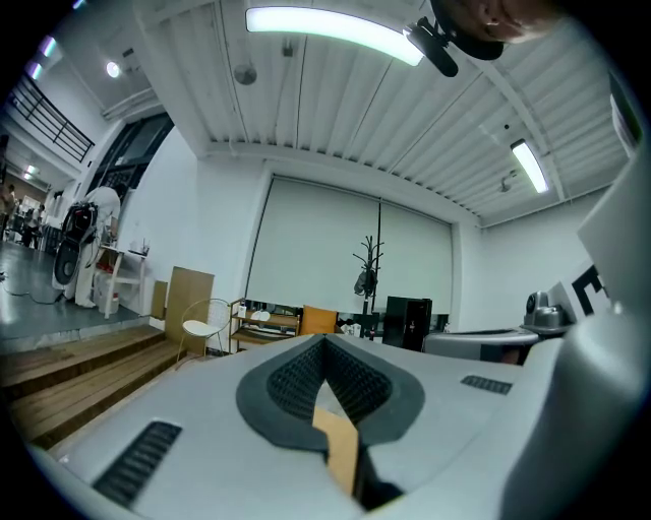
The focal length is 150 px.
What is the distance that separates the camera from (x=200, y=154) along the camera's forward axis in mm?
1676

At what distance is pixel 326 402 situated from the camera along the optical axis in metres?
1.017

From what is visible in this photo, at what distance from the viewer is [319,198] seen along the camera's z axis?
2.210 m

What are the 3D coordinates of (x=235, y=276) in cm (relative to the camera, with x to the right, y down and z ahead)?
(-103.3, 20.2, 165.2)

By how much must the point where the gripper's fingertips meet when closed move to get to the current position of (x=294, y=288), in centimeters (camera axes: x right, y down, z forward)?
(-38.8, 32.8, 183.9)

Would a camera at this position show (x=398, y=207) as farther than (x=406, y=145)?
Yes

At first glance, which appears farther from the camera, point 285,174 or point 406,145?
point 285,174

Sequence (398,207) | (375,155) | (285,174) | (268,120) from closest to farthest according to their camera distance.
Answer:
(268,120) < (375,155) < (285,174) < (398,207)

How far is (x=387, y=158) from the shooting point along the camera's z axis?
6.329ft

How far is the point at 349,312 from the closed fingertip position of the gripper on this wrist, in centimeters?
207.2

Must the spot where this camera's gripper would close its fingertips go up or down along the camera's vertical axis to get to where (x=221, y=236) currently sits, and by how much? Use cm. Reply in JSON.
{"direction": "up", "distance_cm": 34.4}

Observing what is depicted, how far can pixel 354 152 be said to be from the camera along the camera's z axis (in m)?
1.951

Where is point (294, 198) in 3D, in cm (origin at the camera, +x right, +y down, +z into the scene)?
(-42.9, -89.5, 213.9)

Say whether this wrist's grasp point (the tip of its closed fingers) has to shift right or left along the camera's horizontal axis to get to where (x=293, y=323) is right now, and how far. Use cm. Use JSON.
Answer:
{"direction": "left", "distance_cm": 30.4}

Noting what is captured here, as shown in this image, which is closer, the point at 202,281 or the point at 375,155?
the point at 202,281

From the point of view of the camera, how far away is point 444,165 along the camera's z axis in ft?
5.578

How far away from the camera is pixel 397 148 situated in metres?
1.702

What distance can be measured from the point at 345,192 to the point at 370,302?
5.663 feet

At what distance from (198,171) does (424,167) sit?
11.048 feet

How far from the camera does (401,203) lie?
8.097 ft

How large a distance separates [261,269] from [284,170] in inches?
58.58

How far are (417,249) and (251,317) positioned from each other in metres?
2.665

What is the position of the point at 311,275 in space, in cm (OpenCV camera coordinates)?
(-15.9, 21.5, 201.5)

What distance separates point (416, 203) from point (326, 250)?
1853 mm

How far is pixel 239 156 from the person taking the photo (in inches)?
73.11

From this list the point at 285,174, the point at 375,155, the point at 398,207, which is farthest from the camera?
the point at 398,207

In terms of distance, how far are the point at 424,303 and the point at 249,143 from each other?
10.654 feet
